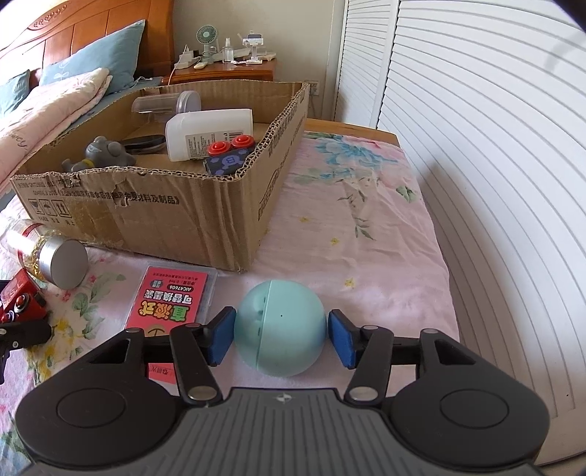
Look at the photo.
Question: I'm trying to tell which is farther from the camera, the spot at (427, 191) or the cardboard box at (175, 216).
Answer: spot at (427, 191)

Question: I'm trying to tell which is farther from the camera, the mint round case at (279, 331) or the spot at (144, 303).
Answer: spot at (144, 303)

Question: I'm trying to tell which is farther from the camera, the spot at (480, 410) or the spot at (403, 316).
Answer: spot at (403, 316)

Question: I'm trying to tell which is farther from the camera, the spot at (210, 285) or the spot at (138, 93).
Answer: spot at (138, 93)

